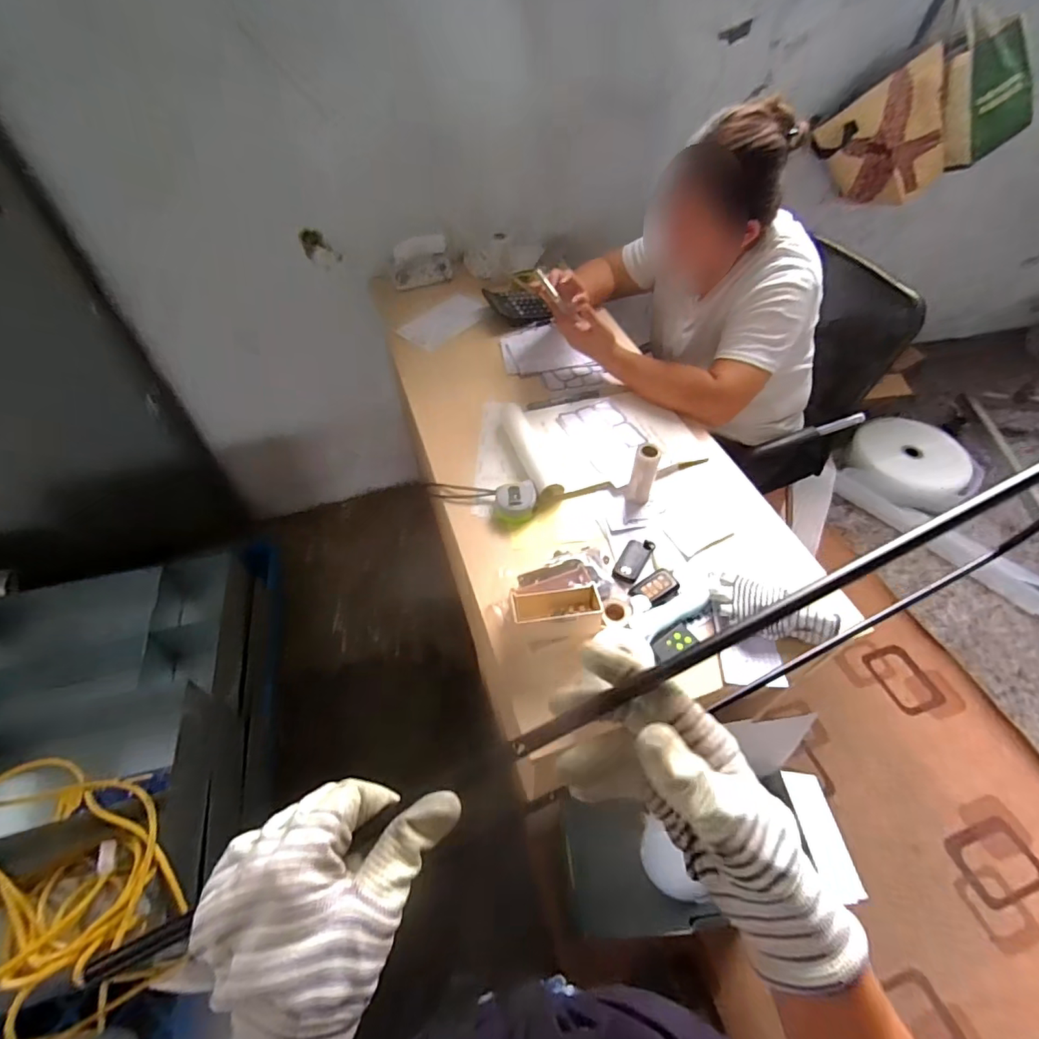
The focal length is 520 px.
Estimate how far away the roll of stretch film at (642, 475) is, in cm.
80.7
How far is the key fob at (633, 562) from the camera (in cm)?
77.2
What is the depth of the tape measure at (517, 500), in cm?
82.8
